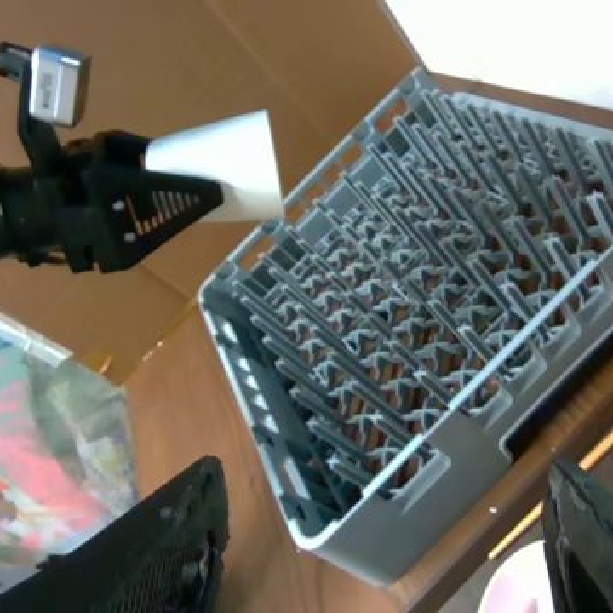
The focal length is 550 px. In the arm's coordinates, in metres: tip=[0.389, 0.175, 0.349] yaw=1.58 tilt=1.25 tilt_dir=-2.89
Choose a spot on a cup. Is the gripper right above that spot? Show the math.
Cup: pixel (229, 162)
Going straight down, the gripper lands: right of the image
Error right in the image: about -0.144 m
Error up in the image: about 0.270 m
Image right, in the arm's axes = (cos(yaw), sin(yaw)) = (cos(1.58), sin(1.58)) = (-0.009, 1.000)
Image up, in the arm's axes = (-sin(yaw), cos(yaw)) = (-1.000, -0.009)
Move = error right * image right + error up * image up = -0.144 * (-0.009, 1.000) + 0.270 * (-1.000, -0.009) = (-0.269, -0.146) m
Target = tip + move = (0.389, 0.175) + (-0.269, -0.146) = (0.120, 0.029) m
Length of the move = sqrt((-0.269)^2 + (-0.146)^2) = 0.306 m
Lined up (within 0.02 m)? 0.306 >= 0.02, so no
